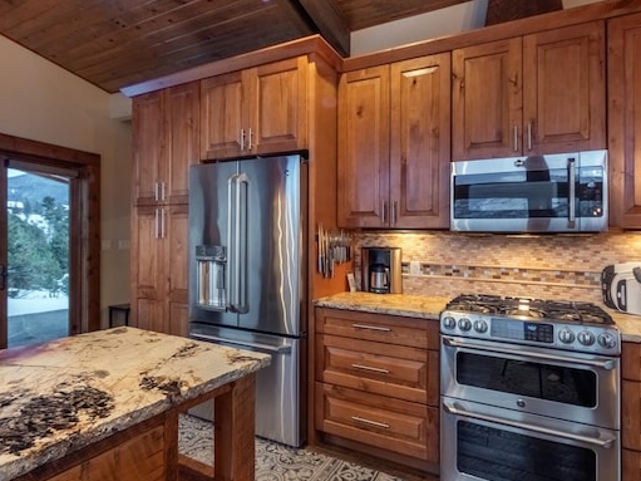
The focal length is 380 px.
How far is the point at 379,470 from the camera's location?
2.25 metres

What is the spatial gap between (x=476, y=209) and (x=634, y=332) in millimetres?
955

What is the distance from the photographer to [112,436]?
912 millimetres

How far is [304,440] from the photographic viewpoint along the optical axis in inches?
97.8

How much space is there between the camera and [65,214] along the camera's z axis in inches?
170

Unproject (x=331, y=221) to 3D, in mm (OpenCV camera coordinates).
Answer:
(85, -134, 2648)

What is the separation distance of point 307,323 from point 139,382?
1.47m

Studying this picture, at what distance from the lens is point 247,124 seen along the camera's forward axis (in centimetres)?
272

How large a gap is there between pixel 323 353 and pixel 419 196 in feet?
3.89

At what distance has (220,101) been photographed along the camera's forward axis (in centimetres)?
286

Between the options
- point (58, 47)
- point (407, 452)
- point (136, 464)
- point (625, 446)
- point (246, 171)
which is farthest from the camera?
point (58, 47)

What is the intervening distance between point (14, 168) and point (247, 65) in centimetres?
275

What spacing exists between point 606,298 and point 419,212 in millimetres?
1183

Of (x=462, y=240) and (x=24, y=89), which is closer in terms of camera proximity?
(x=462, y=240)

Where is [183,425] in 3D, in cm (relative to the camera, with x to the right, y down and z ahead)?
(-97, 131, 278)

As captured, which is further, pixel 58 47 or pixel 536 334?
pixel 58 47

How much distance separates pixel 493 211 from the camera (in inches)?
85.0

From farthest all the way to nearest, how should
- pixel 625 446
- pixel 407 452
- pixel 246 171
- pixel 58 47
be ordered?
pixel 58 47 → pixel 246 171 → pixel 407 452 → pixel 625 446

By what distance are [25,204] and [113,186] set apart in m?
0.89

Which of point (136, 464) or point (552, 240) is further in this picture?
point (552, 240)

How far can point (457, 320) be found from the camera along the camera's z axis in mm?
1975

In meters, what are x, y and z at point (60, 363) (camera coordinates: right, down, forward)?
(-0.80, 0.38, 1.23)

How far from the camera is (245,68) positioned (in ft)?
8.92
